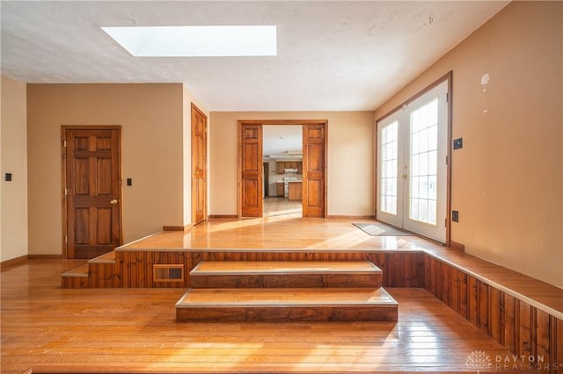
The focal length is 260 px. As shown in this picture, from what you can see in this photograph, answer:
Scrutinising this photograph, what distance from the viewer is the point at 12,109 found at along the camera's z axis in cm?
377

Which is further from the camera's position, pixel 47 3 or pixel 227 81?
pixel 227 81

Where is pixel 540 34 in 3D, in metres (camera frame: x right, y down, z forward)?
(1.96, -1.16, 1.95)

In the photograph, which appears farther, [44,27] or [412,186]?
[412,186]

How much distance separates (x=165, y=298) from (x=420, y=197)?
353 cm

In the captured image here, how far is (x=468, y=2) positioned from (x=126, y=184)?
466cm

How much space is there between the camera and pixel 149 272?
2973 mm

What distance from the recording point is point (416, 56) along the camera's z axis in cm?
311

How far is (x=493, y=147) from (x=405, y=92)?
212cm

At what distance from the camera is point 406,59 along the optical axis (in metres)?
3.18

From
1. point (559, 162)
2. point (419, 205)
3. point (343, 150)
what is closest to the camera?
point (559, 162)

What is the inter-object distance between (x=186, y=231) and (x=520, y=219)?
13.1ft

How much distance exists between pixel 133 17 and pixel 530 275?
13.2 ft

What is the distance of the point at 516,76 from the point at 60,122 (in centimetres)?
568

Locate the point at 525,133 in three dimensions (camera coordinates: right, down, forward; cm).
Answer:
(194, -43, 205)

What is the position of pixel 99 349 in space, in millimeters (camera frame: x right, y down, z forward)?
(-1293, 1162, 1831)

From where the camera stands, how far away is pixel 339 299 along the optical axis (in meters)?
2.31

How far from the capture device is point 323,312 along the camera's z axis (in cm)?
222

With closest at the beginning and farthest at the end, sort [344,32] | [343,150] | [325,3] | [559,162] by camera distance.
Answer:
[559,162], [325,3], [344,32], [343,150]

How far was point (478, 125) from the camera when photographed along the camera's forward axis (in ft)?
8.42

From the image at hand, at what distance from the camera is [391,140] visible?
15.6 feet

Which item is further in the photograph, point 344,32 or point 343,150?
point 343,150

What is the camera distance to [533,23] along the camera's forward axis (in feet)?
6.56
